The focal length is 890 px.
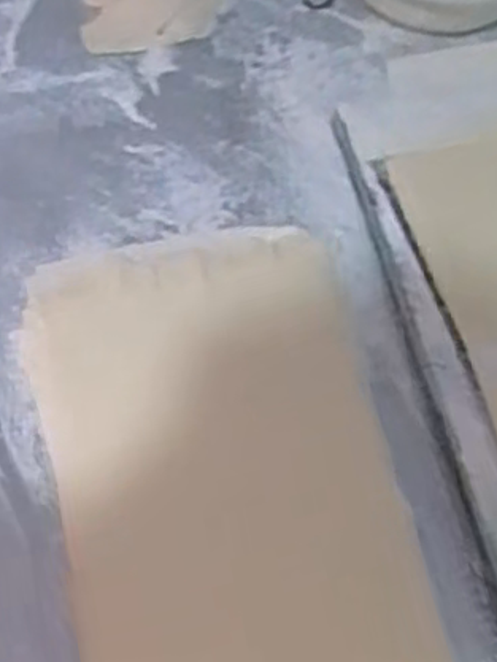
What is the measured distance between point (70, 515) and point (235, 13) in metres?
0.505

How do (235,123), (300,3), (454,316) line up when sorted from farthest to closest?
(300,3)
(235,123)
(454,316)

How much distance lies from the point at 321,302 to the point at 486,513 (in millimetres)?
203

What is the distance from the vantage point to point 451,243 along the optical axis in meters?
0.669

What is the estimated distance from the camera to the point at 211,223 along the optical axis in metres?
0.735

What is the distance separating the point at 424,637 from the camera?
0.573m

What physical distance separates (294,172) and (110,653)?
0.416 meters

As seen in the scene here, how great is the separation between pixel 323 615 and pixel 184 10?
573 mm

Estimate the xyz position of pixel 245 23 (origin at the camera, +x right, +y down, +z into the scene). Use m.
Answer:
(-0.004, -0.284, 0.857)

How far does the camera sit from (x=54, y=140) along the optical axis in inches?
30.48

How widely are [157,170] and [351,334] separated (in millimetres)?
226

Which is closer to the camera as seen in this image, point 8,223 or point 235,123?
point 8,223

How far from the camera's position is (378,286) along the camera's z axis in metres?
0.684

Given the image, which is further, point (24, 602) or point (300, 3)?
point (300, 3)

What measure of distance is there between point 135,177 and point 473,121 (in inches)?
11.43

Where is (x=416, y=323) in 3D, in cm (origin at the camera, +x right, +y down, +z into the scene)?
(12.3, -0.5, 66.5)

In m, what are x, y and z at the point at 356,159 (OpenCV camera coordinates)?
(0.088, -0.140, 0.756)

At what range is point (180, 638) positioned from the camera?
1.969 ft

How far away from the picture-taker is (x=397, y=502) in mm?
620

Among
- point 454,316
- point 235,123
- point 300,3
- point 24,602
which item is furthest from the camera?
point 300,3

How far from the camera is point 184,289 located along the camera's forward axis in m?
0.678

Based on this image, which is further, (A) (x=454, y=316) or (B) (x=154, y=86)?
(B) (x=154, y=86)

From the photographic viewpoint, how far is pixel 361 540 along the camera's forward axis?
616 millimetres
